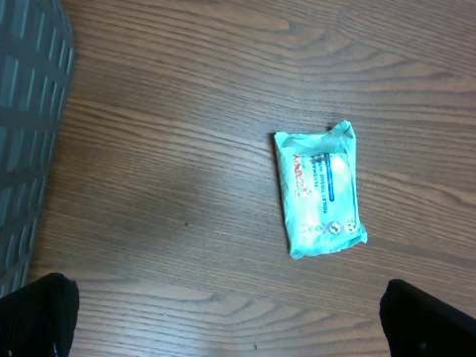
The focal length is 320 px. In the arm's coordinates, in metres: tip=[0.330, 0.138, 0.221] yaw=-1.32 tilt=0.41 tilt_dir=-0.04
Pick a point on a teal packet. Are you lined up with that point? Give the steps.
Teal packet: at (316, 155)
Going straight down, the gripper lands at: (198, 198)
Error right in the picture ≈ 0.112 m
Error up in the picture ≈ 0.043 m
Picture right, in the arm's axes = (cos(yaw), sin(yaw)) = (cos(-1.32), sin(-1.32)) = (0.248, -0.969)
Picture up, in the arm's axes = (-sin(yaw), cos(yaw)) = (0.969, 0.248)
Move = error right × picture right + error up × picture up = 0.112 × (0.248, -0.969) + 0.043 × (0.969, 0.248) = (0.069, -0.098) m
Goal = tip + move = (0.330, 0.138) + (0.069, -0.098) = (0.399, 0.040) m
Distance to move = √(0.069² + (-0.098)²) = 0.120 m
Lined up (within 0.02 m)? 0.120 ≥ 0.02, so no
